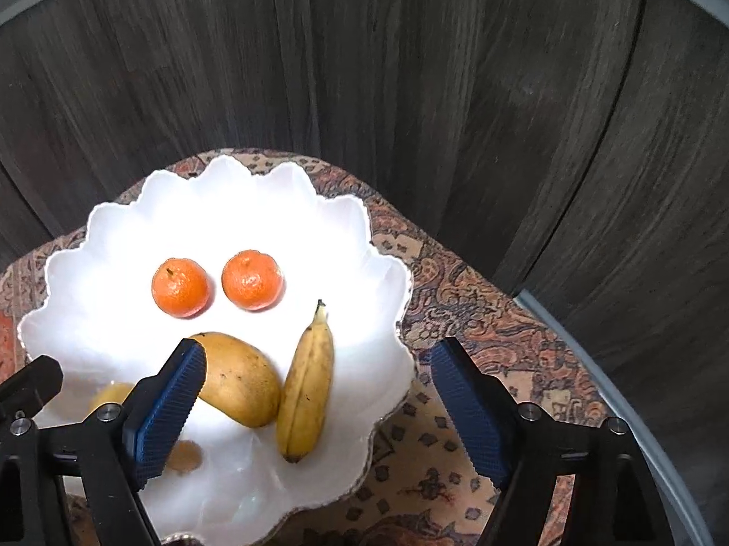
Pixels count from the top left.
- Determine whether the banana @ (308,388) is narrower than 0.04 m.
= yep
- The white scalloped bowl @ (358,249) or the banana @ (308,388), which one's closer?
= banana
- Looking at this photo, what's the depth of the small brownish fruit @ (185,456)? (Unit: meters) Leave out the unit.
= 0.182
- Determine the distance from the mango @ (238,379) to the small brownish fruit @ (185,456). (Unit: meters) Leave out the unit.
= 0.069
